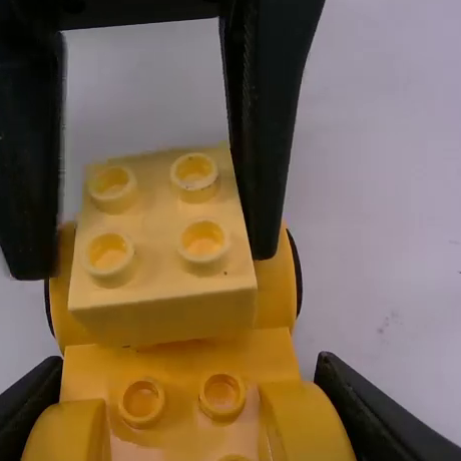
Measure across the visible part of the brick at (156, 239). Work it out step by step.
Real size ≈ 3.9 cm
Opposite edges: (146, 154), (168, 341)
Size in the image = √((168 - 146)² + (341 - 154)²) = 188 px
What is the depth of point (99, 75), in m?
0.193
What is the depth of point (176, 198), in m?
0.079
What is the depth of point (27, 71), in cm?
7.3
